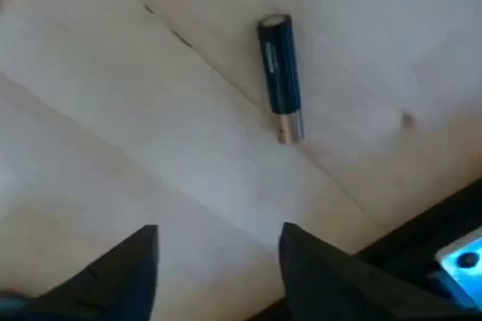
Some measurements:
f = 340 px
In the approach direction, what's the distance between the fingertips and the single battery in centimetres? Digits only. 2.9
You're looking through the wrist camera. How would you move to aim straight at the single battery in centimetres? 2.1 to the right / 4.9 up
